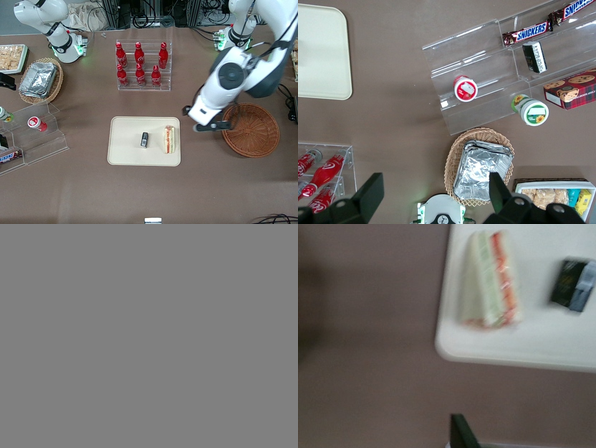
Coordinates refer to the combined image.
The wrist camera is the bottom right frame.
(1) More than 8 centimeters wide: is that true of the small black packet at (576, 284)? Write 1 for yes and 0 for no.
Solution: 0
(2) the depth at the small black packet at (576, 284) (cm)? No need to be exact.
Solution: About 38 centimeters
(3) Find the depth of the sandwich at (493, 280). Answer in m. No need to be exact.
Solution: About 0.36 meters
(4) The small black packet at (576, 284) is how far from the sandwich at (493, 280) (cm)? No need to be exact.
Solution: About 12 centimeters
